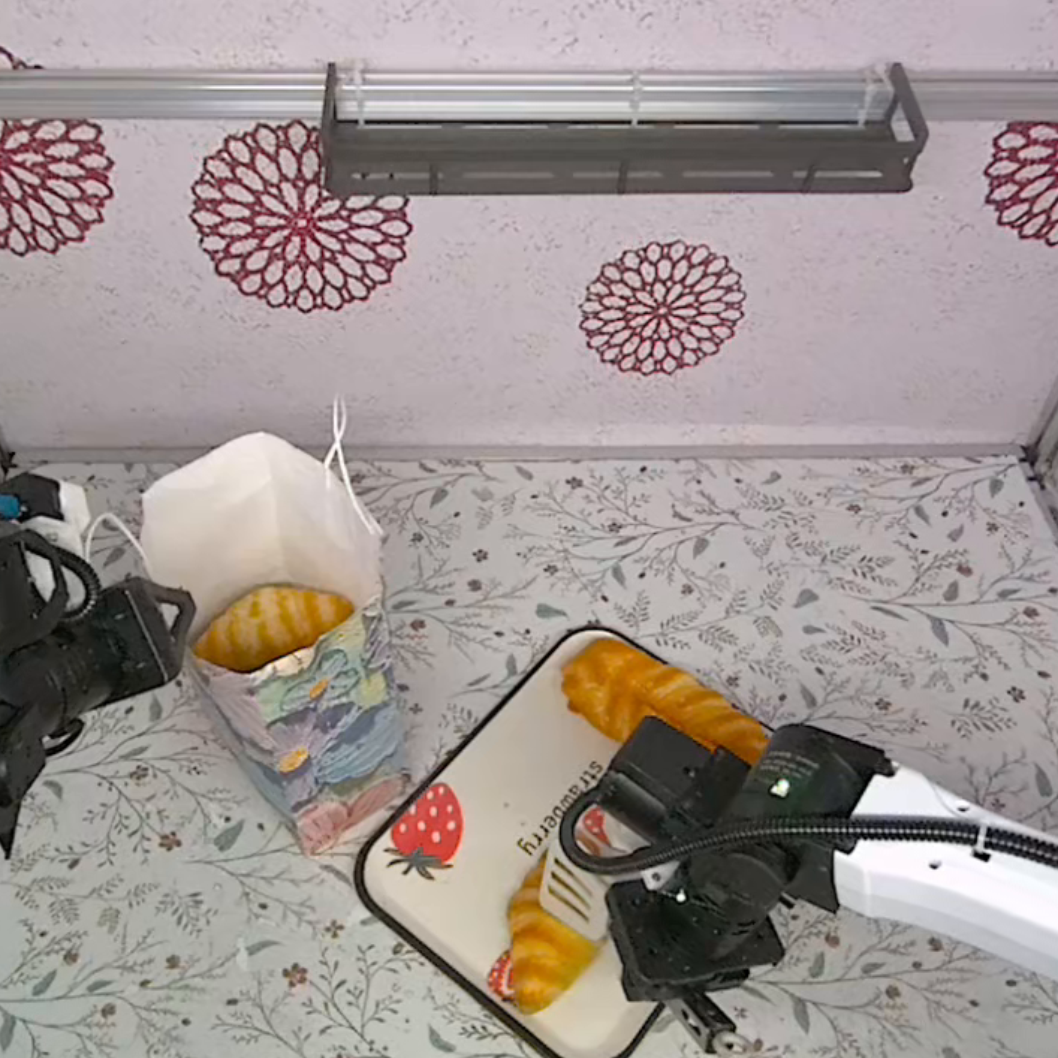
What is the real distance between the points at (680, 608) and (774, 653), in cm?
10.1
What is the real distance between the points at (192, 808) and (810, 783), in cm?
59.7
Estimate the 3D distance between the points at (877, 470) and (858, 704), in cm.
31.9
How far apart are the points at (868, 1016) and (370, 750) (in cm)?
43.7
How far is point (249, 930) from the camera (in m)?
0.906
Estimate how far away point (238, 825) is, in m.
0.965
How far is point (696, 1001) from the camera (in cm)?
69.5
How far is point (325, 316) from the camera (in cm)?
115.0
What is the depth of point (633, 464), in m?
1.236
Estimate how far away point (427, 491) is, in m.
1.217
